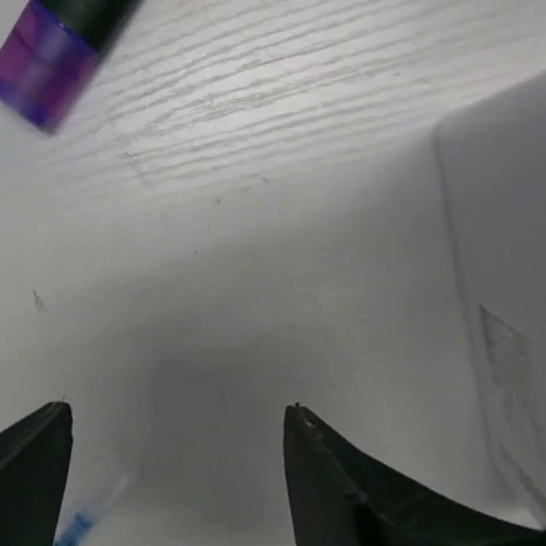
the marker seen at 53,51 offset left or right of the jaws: left 0.042 m
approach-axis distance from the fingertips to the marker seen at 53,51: 0.112 m
